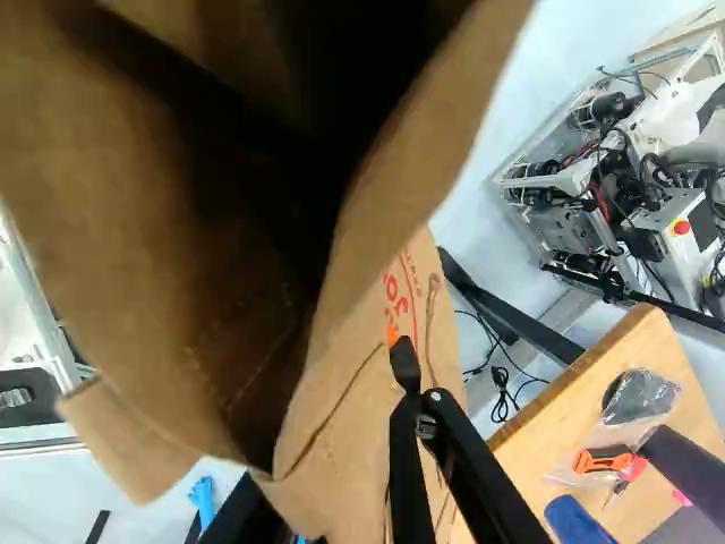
Which has the larger depth value, point <670, 234> or point <548, 70>? point <548, 70>
I need to know which of point <478, 381> and point <648, 217> is farther from the camera. point <478, 381>
What is the distance between the camera and point <658, 411>? I need it in inches. Leave out the unit. 16.7
